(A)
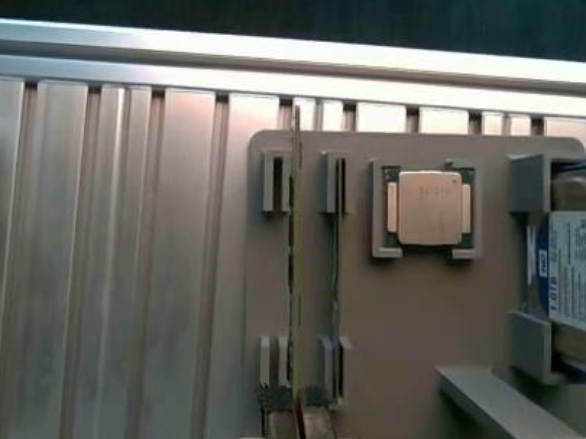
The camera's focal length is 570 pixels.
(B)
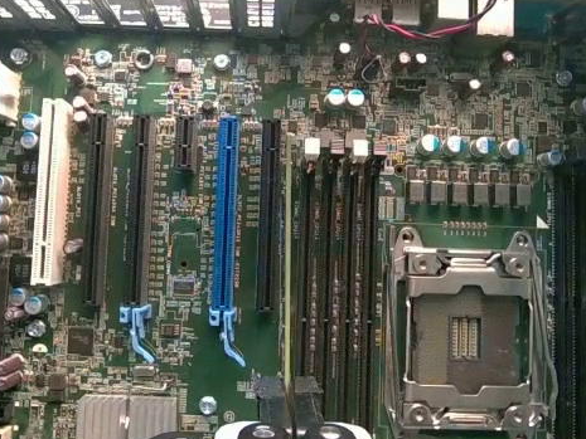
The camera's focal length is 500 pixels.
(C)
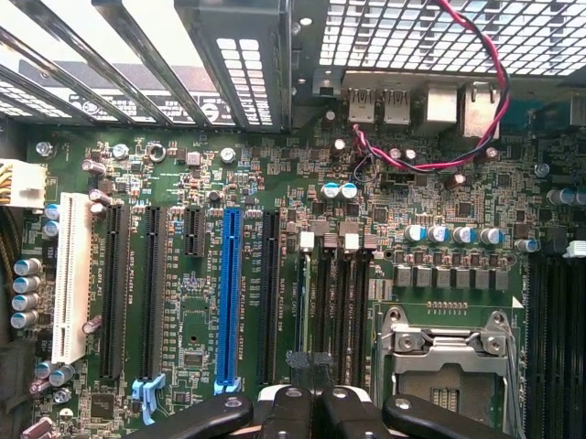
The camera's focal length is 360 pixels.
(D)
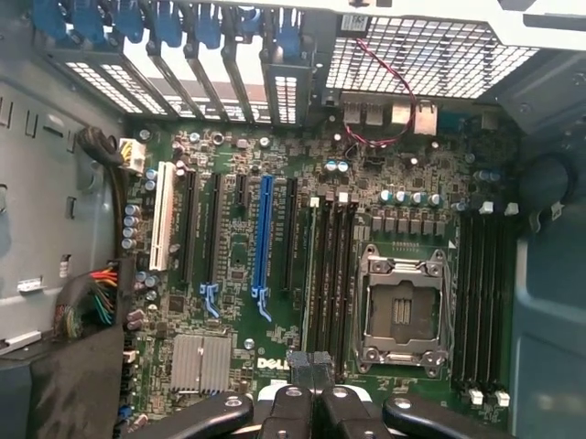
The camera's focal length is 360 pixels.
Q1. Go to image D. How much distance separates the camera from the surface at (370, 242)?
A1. 29.6 cm

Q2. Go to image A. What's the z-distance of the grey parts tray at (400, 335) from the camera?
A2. 34.9 cm

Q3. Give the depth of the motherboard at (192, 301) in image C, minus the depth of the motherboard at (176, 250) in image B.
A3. -4.3 cm

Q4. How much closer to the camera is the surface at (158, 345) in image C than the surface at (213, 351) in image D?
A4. 9.5 cm

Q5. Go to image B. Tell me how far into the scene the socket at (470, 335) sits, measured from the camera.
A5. 24.4 cm

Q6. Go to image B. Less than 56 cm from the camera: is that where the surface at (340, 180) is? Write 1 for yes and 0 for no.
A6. 1

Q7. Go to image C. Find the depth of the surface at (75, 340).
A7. 18.2 cm

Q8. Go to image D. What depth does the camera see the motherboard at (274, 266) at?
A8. 29.5 cm

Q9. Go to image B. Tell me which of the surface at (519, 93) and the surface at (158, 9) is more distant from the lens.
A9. the surface at (519, 93)

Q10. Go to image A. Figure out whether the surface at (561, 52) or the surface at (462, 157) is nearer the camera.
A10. the surface at (462, 157)

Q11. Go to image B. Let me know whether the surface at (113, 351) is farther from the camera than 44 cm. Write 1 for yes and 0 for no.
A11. 0

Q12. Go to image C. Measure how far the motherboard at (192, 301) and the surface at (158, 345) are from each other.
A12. 2.9 cm

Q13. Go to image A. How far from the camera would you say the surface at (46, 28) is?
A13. 34.1 cm

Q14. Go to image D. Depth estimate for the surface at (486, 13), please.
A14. 15.1 cm

